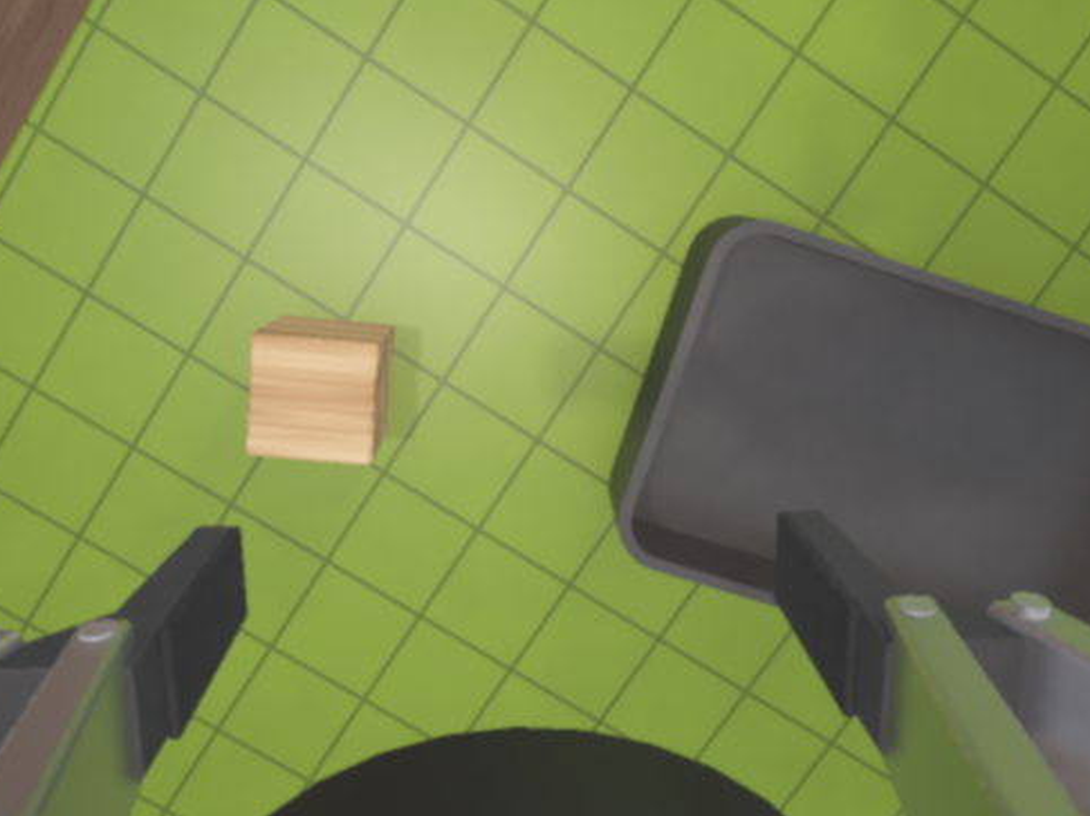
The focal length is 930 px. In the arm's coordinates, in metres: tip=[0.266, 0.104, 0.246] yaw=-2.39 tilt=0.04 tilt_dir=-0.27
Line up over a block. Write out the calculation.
Block: at (319, 388)
Going straight down, the gripper lands at: (519, 327)
Gap right in the picture ≈ -0.077 m
Gap up in the picture ≈ -0.015 m
Picture right, in the arm's axes = (cos(yaw), sin(yaw)) = (cos(-2.39), sin(-2.39)) = (-0.731, -0.683)
Picture up, in the arm's axes = (-sin(yaw), cos(yaw)) = (0.683, -0.731)
Move = gap right × picture right + gap up × picture up = -0.077 × (-0.731, -0.683) + (-0.015) × (0.683, -0.731) = (0.046, 0.064) m
New position = tip + move = (0.266, 0.104) + (0.046, 0.064) = (0.312, 0.168) m
Length of the move = √(0.046² + 0.064²) = 0.079 m
Lined up before moving (within 0.02 m)? 0.079 ≥ 0.02, so no
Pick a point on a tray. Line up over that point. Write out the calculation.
Tray: at (927, 438)
Going straight down, the gripper lands at: (519, 327)
Gap right in the picture ≈ 0.180 m
Gap up in the picture ≈ -0.053 m
Picture right, in the arm's axes = (cos(yaw), sin(yaw)) = (cos(-2.39), sin(-2.39)) = (-0.731, -0.683)
Picture up, in the arm's axes = (-sin(yaw), cos(yaw)) = (0.683, -0.731)
Move = gap right × picture right + gap up × picture up = 0.180 × (-0.731, -0.683) + (-0.053) × (0.683, -0.731) = (-0.168, -0.084) m
New position = tip + move = (0.266, 0.104) + (-0.168, -0.084) = (0.098, 0.020) m
Length of the move = √((-0.168)² + (-0.084)²) = 0.188 m
Lined up before moving (within 0.02 m)? 0.188 ≥ 0.02, so no
